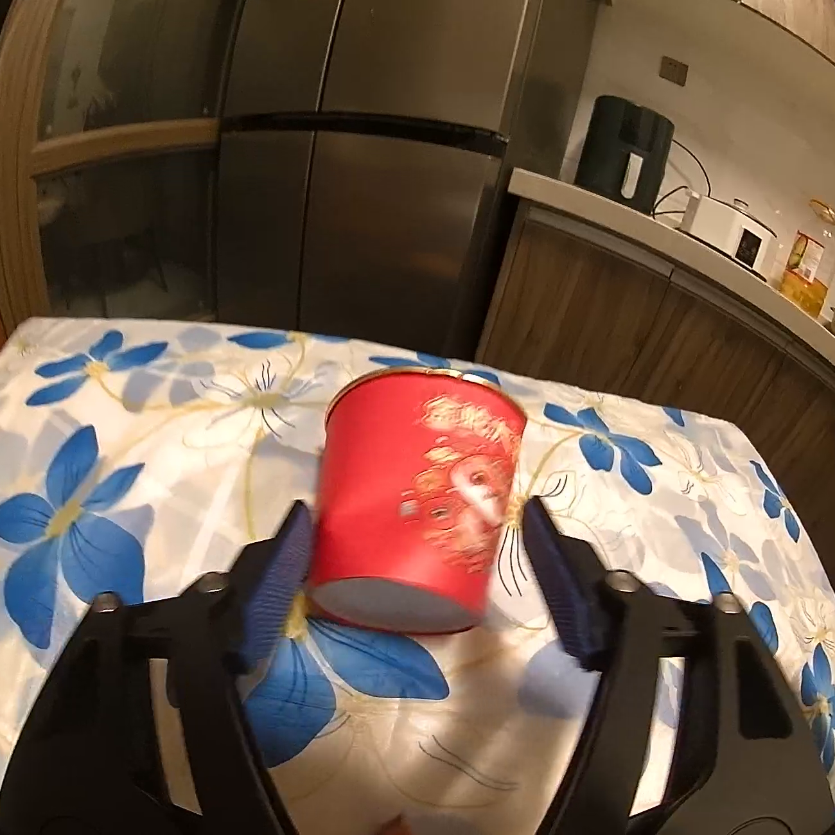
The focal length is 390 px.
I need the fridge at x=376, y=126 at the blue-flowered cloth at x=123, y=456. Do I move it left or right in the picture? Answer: left
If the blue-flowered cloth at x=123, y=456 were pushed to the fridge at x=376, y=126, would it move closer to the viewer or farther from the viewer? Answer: farther
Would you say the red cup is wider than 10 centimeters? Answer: nope
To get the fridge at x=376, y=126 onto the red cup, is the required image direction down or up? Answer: down
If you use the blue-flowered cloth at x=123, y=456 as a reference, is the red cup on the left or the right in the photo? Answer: right
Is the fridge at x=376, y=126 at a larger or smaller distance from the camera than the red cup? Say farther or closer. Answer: farther
